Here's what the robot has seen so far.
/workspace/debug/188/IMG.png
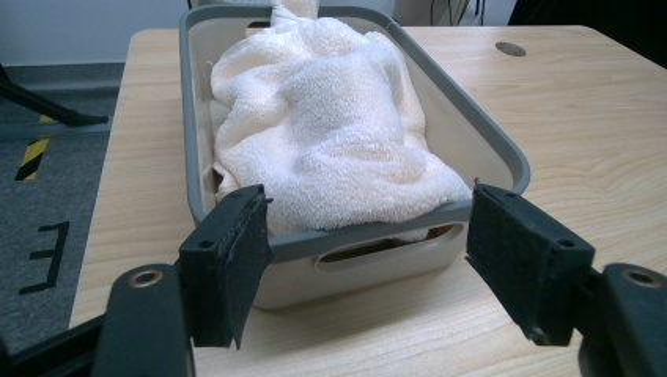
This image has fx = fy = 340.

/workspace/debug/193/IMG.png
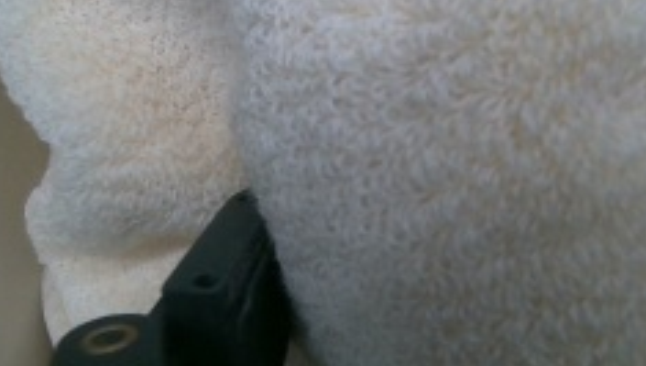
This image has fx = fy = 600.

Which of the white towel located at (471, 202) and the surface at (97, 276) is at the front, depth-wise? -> the white towel located at (471, 202)
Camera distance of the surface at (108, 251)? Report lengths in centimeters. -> 11.4 cm
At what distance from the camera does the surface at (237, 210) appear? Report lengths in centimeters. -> 9.4 cm
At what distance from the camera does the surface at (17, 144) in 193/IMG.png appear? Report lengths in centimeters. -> 14.3 cm
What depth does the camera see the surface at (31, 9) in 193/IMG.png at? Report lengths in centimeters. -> 10.0 cm
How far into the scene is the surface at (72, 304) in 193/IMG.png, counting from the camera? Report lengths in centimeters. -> 11.1 cm
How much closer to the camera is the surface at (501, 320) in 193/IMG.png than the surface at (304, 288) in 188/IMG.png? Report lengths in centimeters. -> 13.0 cm
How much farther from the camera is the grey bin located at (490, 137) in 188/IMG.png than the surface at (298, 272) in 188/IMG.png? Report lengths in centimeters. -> 4.6 cm
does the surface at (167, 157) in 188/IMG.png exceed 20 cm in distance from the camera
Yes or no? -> yes
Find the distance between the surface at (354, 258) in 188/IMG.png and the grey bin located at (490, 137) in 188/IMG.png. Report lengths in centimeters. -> 12.5 cm
